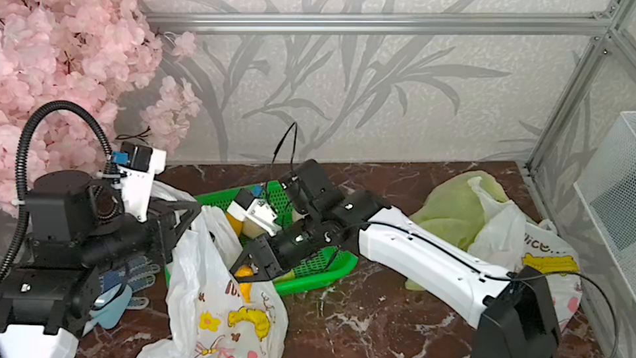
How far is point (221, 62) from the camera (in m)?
1.055
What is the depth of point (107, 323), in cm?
95.2
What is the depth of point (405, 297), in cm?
99.7
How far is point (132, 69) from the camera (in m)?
0.762
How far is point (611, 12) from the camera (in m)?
0.941
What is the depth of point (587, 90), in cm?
106.4
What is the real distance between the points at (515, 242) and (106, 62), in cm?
77.6
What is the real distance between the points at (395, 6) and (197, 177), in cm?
59.9
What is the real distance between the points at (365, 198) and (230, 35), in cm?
53.9
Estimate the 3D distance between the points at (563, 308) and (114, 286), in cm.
85.5
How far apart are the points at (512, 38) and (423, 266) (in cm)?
69.6
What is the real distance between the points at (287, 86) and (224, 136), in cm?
21.4
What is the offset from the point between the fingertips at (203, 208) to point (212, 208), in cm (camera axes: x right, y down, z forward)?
0.2, 0.0, 7.2
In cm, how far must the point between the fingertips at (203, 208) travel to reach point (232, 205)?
9.4
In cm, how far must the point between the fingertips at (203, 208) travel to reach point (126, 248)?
13.4
